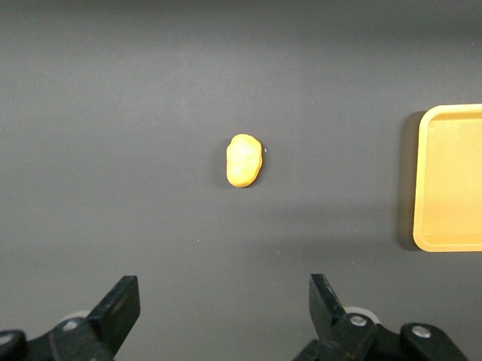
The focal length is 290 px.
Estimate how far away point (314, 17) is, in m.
0.506
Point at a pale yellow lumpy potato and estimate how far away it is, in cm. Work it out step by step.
Position in the image: (243, 152)
Endpoints: (244, 134), (244, 186)
Size in pixels = 186 − 134 = 52 px
Physical size ≈ 9.0 cm
Distance = focal length × physical size / size in pixels = 290 × 9.0 / 52 = 50.2 cm
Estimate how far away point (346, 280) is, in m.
0.575
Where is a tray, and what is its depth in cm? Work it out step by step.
Position in the image: (447, 217)
Endpoints: (447, 105), (447, 250)
Size in pixels = 250 − 105 = 145 px
Physical size ≈ 26.1 cm
Distance = focal length × physical size / size in pixels = 290 × 26.1 / 145 = 52.2 cm
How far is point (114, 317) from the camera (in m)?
0.123
